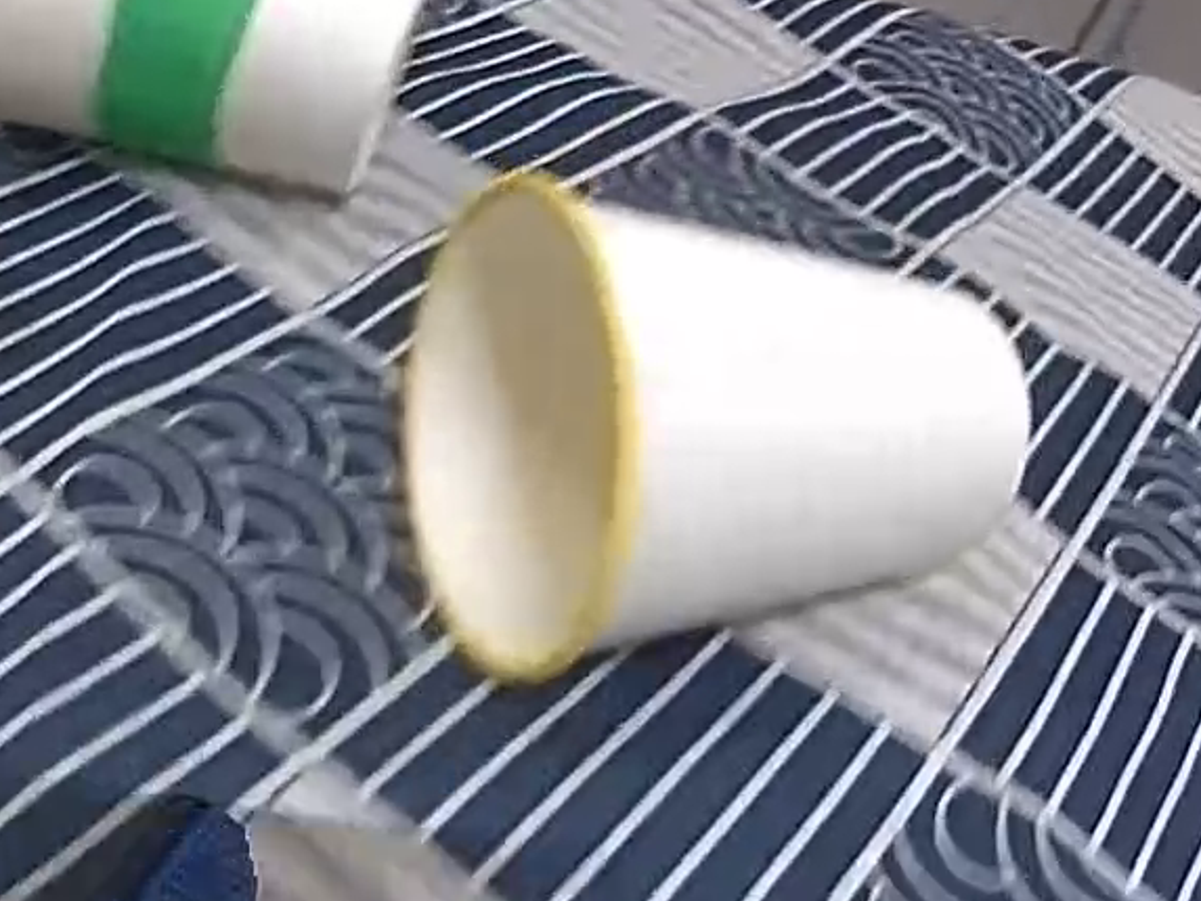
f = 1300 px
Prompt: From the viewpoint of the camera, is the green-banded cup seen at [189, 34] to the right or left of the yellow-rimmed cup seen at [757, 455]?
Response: left

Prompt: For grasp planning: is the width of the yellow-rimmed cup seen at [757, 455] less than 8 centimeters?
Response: yes

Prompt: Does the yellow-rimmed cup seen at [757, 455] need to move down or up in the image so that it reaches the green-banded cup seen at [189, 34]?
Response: up

